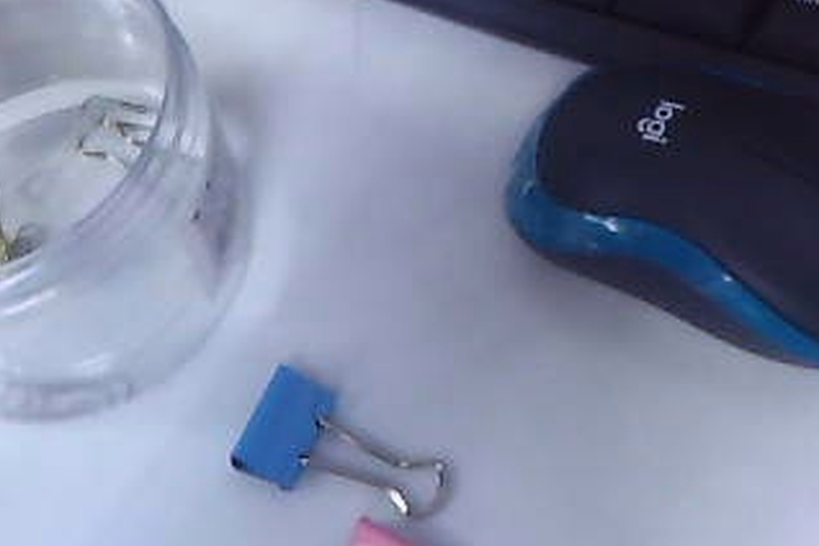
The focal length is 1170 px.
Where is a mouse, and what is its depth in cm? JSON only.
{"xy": [732, 209], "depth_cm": 24.9}
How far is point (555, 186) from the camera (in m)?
0.266
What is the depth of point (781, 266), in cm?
24.7
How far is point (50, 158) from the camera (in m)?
0.329
